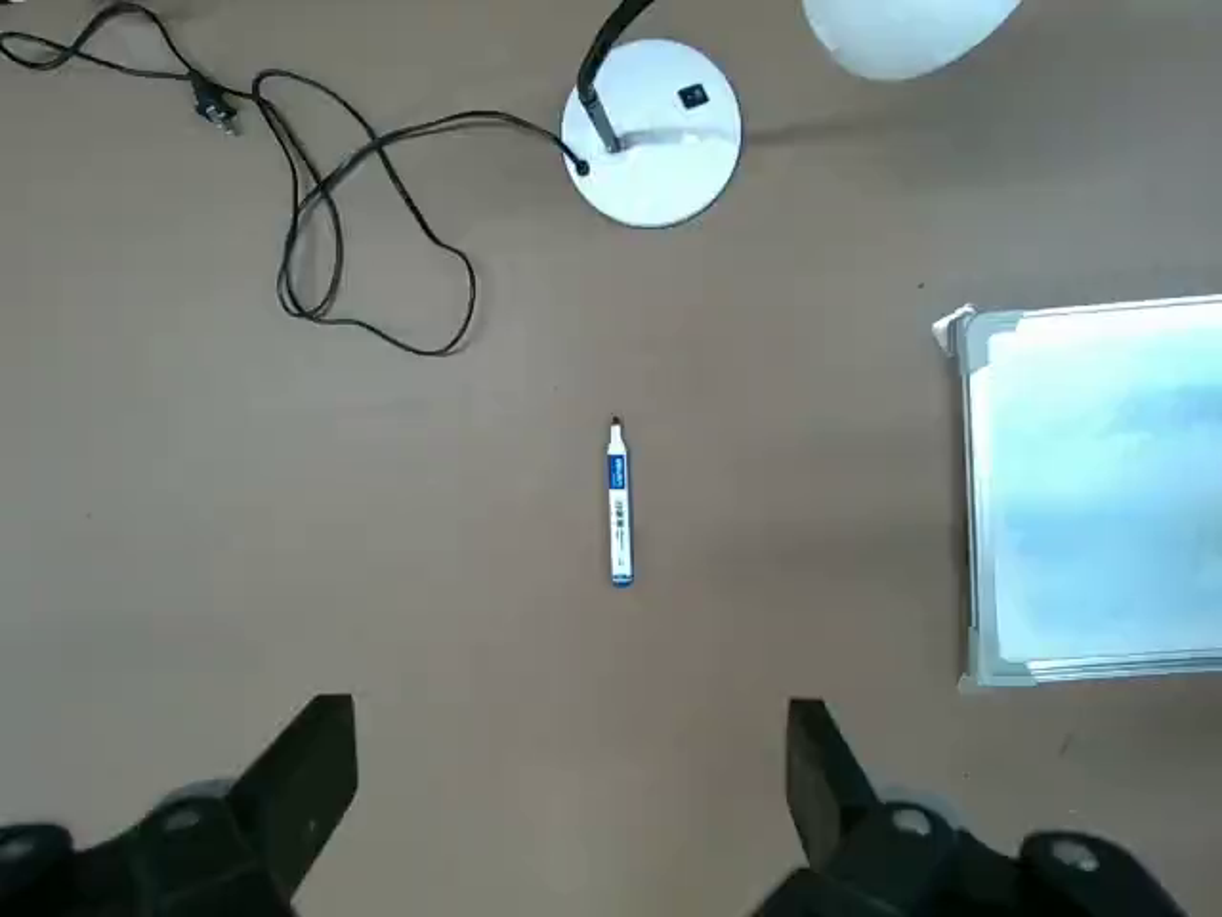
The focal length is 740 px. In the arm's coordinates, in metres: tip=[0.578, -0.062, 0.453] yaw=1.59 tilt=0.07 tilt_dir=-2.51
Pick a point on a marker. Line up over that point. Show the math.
Marker: at (617, 499)
Spot straight below the gripper: (635, 492)
Gap right in the picture ≈ -0.014 m
Gap up in the picture ≈ -0.005 m
Picture right, in the arm's axes = (cos(yaw), sin(yaw)) = (cos(1.59), sin(1.59)) = (-0.019, 1.000)
Picture up, in the arm's axes = (-sin(yaw), cos(yaw)) = (-1.000, -0.019)
Move = gap right × picture right + gap up × picture up = -0.014 × (-0.019, 1.000) + (-0.005) × (-1.000, -0.019) = (0.005, -0.014) m
New position = tip + move = (0.578, -0.062) + (0.005, -0.014) = (0.583, -0.076) m
Length of the move = √(0.005² + (-0.014)²) = 0.015 m
Lined up before the move (within 0.02 m)? 0.015 < 0.02, so yes
